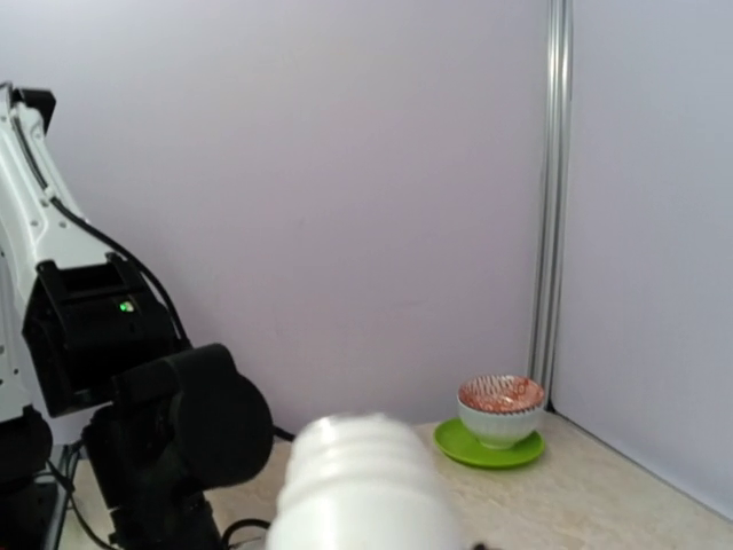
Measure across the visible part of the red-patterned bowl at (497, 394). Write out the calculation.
Physical span: about 11.9 cm
Opposite edges: (458, 394), (543, 394)
Span in the image = 543 - 458 = 85 px
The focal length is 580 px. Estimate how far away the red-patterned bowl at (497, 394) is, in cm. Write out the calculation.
Distance = focal length * physical span / span in the image = 580 * 11.9 / 85 = 81.2 cm
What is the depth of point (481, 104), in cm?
86.2
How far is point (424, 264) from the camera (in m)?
0.877
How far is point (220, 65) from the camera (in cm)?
72.6
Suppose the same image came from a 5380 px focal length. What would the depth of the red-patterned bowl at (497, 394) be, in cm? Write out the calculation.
Distance = focal length * physical span / span in the image = 5380 * 11.9 / 85 = 753.2 cm
